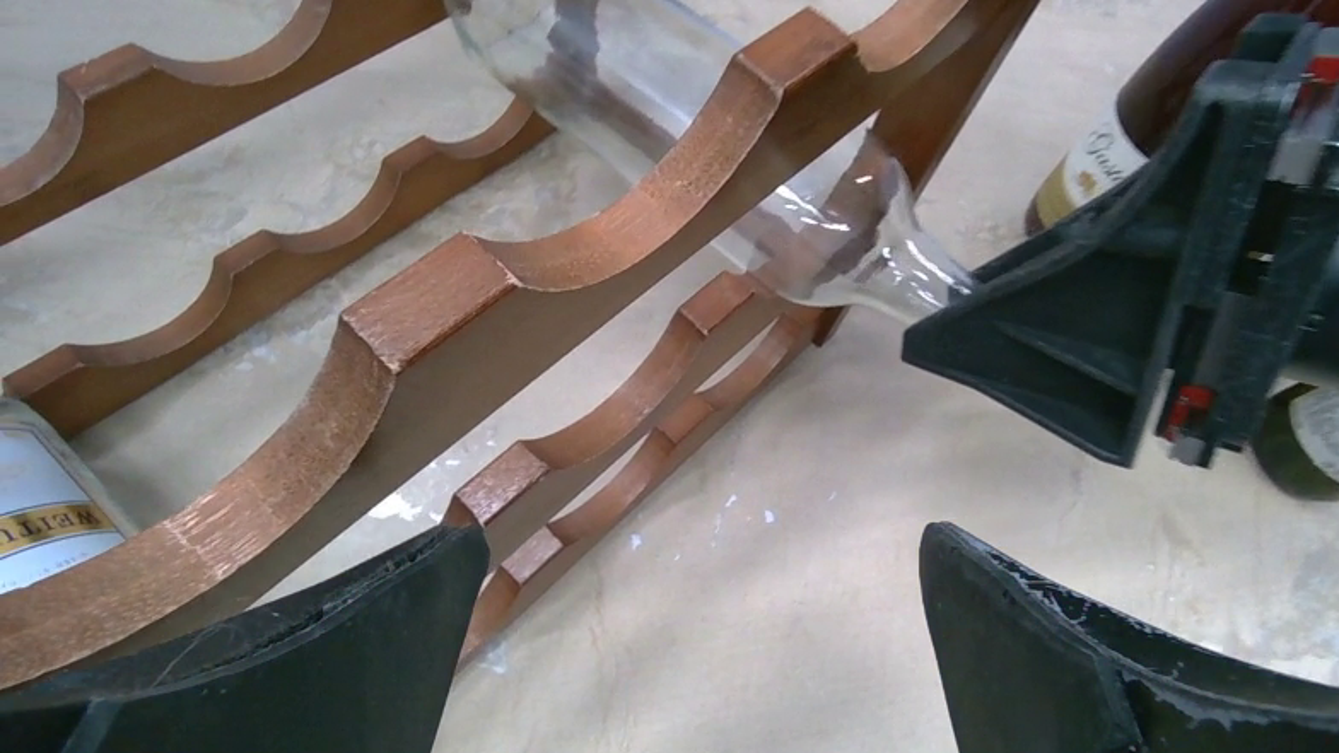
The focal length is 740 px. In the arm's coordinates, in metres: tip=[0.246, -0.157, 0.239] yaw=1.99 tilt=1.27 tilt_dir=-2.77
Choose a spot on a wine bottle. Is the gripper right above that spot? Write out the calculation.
Wine bottle: pixel (1129, 132)
Going straight down, the gripper lands at: (636, 665)
Error right in the picture ≈ 0.242 m
Error up in the picture ≈ 0.266 m
Picture right, in the arm's axes = (cos(yaw), sin(yaw)) = (cos(1.99), sin(1.99)) = (-0.407, 0.913)
Picture up, in the arm's axes = (-sin(yaw), cos(yaw)) = (-0.913, -0.407)
Move = error right × picture right + error up × picture up = 0.242 × (-0.407, 0.913) + 0.266 × (-0.913, -0.407) = (-0.341, 0.113) m
New position = tip + move = (0.246, -0.157) + (-0.341, 0.113) = (-0.095, -0.044) m
Length of the move = √((-0.341)² + 0.113²) = 0.359 m
Lined up (within 0.02 m)? 0.359 ≥ 0.02, so no
